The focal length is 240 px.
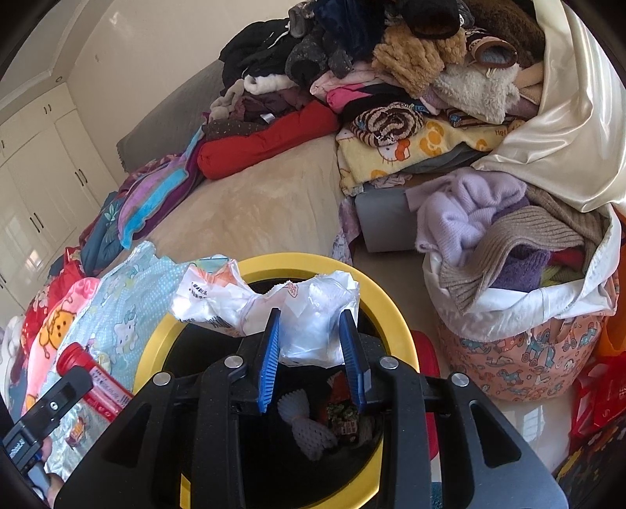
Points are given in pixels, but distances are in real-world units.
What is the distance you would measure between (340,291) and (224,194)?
60.5 cm

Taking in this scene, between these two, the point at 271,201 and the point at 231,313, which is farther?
the point at 271,201

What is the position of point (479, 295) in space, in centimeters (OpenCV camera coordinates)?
(23.7, 5.4, 27.6)

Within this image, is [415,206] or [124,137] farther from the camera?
[124,137]

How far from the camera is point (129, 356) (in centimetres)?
27.5

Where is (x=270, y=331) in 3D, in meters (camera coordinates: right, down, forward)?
(-0.018, 0.032, 0.100)

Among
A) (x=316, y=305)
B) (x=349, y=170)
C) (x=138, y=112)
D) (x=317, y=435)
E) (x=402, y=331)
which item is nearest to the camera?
(x=316, y=305)

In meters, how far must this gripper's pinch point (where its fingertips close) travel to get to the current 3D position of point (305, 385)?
0.29

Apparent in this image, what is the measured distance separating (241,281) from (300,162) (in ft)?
1.75

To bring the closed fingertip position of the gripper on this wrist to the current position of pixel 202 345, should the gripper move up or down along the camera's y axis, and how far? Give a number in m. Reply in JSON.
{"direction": "down", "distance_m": 0.066}

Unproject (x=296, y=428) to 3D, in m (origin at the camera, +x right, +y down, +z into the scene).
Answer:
(-0.020, 0.243, 0.280)

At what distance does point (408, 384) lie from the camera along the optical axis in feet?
0.22

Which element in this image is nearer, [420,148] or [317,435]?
[317,435]

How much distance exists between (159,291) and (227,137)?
1.996 ft

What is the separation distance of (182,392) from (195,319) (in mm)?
122

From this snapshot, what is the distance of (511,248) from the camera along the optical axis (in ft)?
0.84

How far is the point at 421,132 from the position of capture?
569mm

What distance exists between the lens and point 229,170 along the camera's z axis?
75.1 cm

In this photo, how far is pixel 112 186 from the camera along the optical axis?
2209 mm

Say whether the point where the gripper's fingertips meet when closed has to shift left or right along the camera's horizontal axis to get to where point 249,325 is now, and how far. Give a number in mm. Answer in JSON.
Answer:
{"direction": "left", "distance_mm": 43}

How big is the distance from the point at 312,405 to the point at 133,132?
2.44 metres

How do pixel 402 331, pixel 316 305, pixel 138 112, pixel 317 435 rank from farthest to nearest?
pixel 138 112 → pixel 317 435 → pixel 402 331 → pixel 316 305

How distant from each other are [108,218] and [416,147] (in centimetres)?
123.0

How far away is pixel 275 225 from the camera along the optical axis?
1.582 feet

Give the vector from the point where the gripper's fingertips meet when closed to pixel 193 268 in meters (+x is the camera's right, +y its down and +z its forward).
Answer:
(-0.106, -0.027, 0.065)

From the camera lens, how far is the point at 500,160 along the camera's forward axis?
401 mm

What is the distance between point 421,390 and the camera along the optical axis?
0.06 metres
